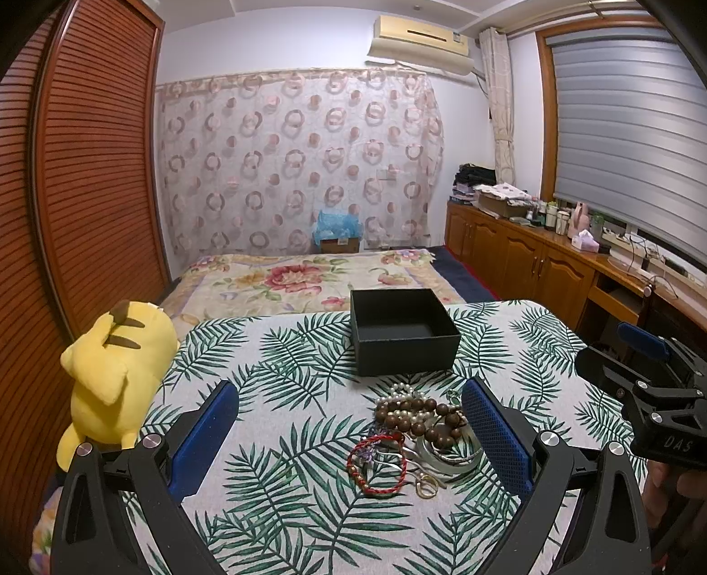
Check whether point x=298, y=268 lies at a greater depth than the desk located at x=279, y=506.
yep
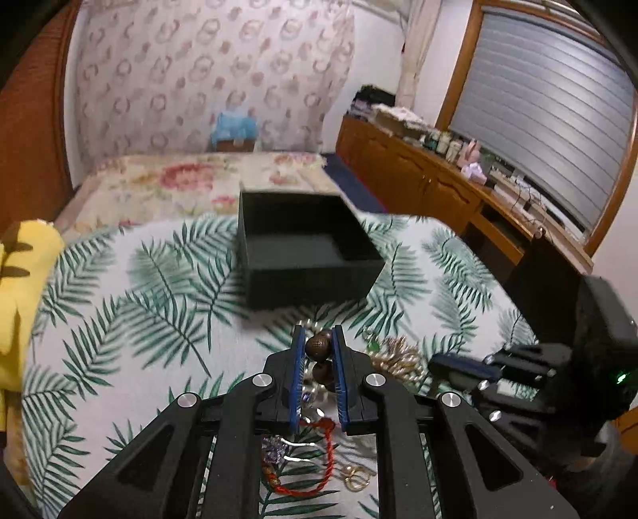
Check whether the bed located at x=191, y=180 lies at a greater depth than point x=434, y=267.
yep
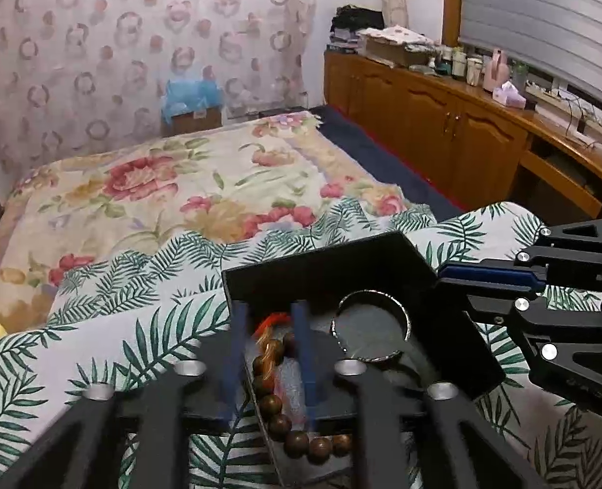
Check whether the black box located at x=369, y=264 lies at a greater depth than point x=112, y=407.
yep
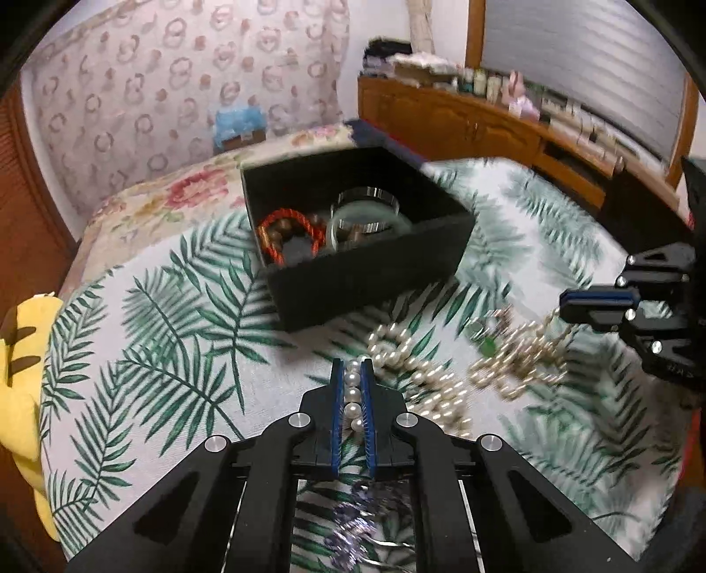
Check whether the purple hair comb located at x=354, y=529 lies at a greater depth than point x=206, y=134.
nope
